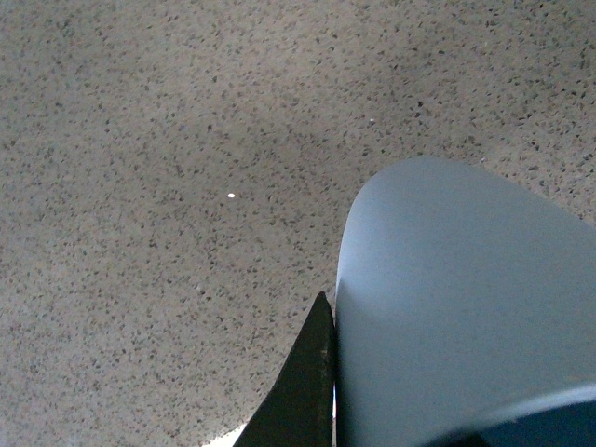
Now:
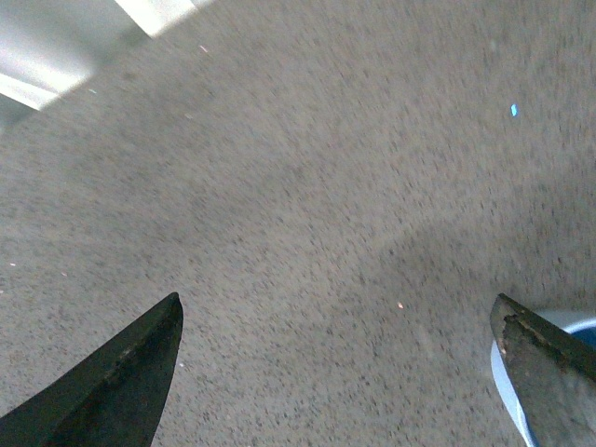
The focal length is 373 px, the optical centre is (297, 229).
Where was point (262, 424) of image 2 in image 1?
[99, 365]
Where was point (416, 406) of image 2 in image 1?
[268, 314]
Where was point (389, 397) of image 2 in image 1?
[236, 309]
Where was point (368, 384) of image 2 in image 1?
[209, 298]
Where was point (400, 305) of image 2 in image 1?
[232, 196]
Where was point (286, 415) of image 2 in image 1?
[124, 351]
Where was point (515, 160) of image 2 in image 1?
out of view
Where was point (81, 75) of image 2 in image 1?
out of view
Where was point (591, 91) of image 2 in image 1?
out of view
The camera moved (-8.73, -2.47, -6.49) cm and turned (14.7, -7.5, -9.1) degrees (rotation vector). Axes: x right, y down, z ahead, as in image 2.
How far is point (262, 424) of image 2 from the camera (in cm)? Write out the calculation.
In image 1: (99, 365)
Lens distortion: small
With the camera's turn undone = (99, 365) rotated by (-14.7, 7.5, 9.1) degrees = (111, 440)
Parallax in x = 111 - 262 = -151 px
Pixels from centre = 111 - 297 = -186 px
Depth = (focal length * move right - pixels from centre * move ahead) / parallax = (373 * (-8.73) - (-186) * (-6.49)) / (-151) = (-3256.29 - 1207.14) / (-151) = -4463.43 / (-151) = 29.6 cm
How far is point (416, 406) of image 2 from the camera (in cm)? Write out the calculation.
In image 1: (268, 314)
Lens distortion: small
With the camera's turn undone = (268, 314) rotated by (-14.7, 7.5, 9.1) degrees = (294, 420)
Parallax in x = 294 - 416 = -122 px
Pixels from centre = 294 - 297 = -3 px
Depth = (focal length * move right - pixels from centre * move ahead) / parallax = (373 * (-8.73) - (-3) * (-6.49)) / (-122) = (-3256.29 - 19.47) / (-122) = -3275.76 / (-122) = 26.9 cm
